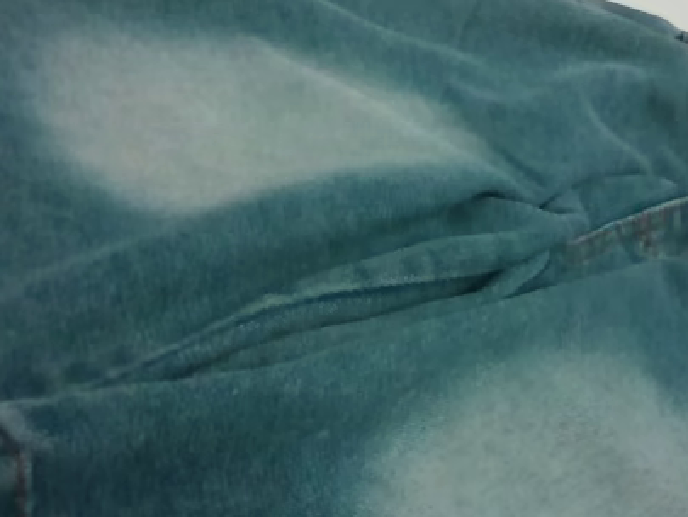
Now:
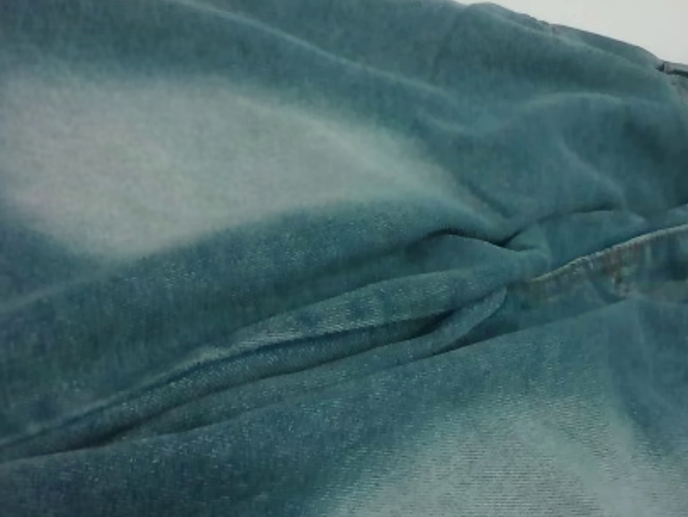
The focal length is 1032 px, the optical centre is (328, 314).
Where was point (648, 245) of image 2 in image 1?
[677, 210]
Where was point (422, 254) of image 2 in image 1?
[461, 214]
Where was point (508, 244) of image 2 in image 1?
[547, 207]
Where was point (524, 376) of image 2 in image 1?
[560, 332]
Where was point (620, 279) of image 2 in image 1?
[649, 243]
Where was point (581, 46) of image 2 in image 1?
[606, 15]
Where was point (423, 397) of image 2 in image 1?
[468, 349]
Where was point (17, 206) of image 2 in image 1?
[79, 162]
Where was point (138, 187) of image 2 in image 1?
[190, 146]
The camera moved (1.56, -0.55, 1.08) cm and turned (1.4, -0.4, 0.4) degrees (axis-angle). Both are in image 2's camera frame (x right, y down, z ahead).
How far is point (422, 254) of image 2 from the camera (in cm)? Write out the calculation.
Match in image 1: (461, 214)
Lens distortion: small
Corrected for the turn = (461, 214) rotated by (-1.4, 0.4, -0.4) degrees = (467, 238)
Parallax in x = 467 - 422 = 45 px
Pixels from centre = 467 - 328 = 139 px
Depth = (focal length * move right - pixels from centre * move ahead) / parallax = (1032 * 1.56 - 139 * 1.08) / 45 = (1609.92 - 150.12) / 45 = 1459.8 / 45 = 32.4 cm
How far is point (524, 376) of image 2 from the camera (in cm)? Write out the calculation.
Match in image 1: (560, 332)
Lens distortion: small
Corrected for the turn = (560, 332) rotated by (-1.4, 0.4, -0.4) degrees = (568, 356)
Parallax in x = 568 - 524 = 44 px
Pixels from centre = 568 - 328 = 240 px
Depth = (focal length * move right - pixels from centre * move ahead) / parallax = (1032 * 1.56 - 240 * 1.08) / 44 = (1609.92 - 259.2) / 44 = 1350.72 / 44 = 30.7 cm
